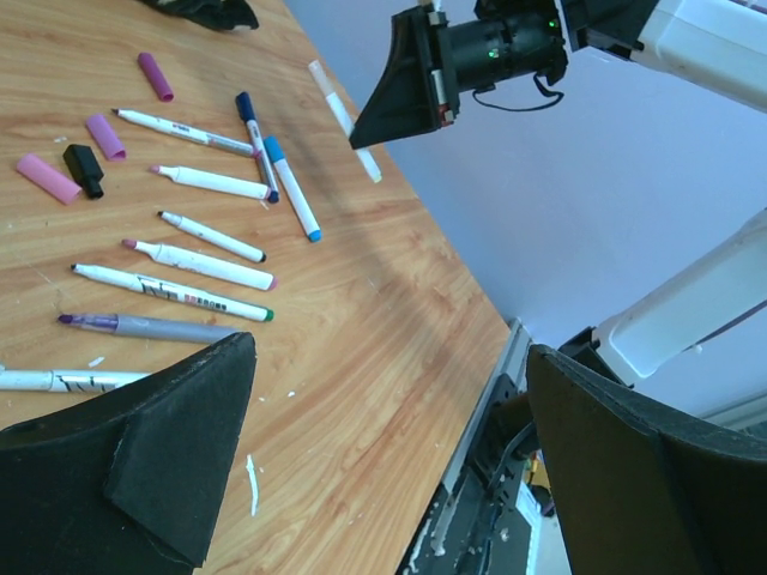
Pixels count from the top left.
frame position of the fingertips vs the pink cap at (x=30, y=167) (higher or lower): Lower.
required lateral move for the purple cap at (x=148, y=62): Left.
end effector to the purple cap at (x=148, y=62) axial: 30.7 centimetres.
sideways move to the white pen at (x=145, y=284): Left: 14.5 centimetres.
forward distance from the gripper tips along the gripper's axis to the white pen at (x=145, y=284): 9.4 centimetres.
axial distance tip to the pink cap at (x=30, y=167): 13.1 centimetres.
